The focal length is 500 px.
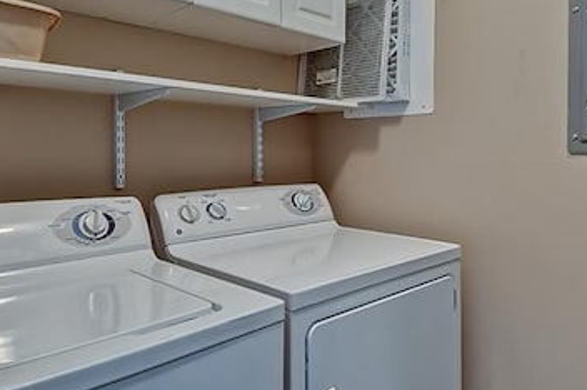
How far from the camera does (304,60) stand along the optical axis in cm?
211

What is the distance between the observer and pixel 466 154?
1706mm

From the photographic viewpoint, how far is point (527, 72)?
5.00 feet

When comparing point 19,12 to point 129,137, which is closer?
point 19,12

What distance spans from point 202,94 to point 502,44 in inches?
38.8

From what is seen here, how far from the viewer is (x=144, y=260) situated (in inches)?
53.7

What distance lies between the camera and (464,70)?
168 cm

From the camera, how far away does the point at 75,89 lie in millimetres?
1479

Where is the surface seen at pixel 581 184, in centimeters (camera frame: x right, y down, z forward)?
(86, -3, 145)

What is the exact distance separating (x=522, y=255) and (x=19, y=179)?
1555 millimetres

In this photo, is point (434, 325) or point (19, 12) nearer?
point (19, 12)

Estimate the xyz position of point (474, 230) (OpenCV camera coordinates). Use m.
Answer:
(0.63, 0.12, 1.71)

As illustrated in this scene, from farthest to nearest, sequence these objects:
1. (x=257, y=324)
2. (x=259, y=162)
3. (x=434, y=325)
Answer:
(x=259, y=162) > (x=434, y=325) > (x=257, y=324)

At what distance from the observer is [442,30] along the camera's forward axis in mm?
1728

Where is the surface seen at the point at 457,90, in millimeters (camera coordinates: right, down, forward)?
(581, -370, 1706)

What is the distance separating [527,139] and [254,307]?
1.06m

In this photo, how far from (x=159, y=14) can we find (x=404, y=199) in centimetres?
109

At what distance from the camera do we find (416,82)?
181cm

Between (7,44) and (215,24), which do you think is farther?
(215,24)

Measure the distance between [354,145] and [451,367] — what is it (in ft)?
3.04

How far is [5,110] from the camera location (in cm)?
145

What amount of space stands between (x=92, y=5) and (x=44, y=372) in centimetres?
113

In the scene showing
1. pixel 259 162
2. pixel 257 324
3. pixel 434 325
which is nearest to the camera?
pixel 257 324
